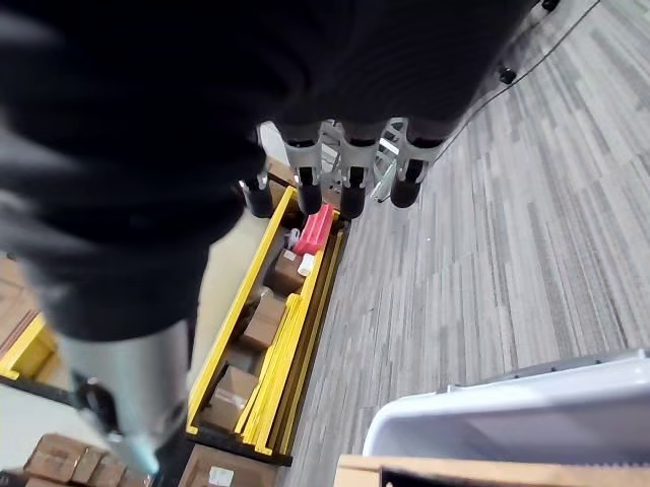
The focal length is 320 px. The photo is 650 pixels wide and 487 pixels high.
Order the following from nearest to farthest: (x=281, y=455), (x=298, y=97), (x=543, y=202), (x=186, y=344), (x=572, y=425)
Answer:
(x=298, y=97)
(x=186, y=344)
(x=572, y=425)
(x=543, y=202)
(x=281, y=455)

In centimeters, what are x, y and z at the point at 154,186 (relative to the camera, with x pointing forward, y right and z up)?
(6.4, -3.1, 1.5)

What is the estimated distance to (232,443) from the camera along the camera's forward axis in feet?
5.183

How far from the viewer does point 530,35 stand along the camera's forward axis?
1370 mm

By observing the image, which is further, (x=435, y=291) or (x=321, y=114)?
(x=435, y=291)

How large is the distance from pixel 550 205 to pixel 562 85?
0.488 meters

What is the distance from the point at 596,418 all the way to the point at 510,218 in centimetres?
97.5

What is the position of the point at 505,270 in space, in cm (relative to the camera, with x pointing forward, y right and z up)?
(96.3, 58.3, -3.3)

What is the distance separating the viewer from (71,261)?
0.266 feet

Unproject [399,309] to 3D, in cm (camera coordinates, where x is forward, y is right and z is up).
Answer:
(138.6, 38.6, -21.9)

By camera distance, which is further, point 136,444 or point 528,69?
point 528,69

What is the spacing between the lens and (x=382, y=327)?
4.765ft

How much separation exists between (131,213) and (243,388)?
1.817 metres

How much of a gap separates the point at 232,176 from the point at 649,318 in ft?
2.818

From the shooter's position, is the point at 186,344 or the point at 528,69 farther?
the point at 528,69

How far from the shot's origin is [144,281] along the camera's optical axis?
0.094 m

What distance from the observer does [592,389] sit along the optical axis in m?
0.203

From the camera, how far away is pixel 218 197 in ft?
0.282

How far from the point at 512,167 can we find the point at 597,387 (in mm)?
1142

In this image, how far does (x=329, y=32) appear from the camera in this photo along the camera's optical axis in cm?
5.9

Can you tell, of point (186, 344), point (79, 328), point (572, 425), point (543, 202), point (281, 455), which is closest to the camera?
point (79, 328)

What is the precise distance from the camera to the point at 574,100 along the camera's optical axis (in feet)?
3.274

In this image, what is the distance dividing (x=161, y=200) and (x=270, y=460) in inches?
72.98
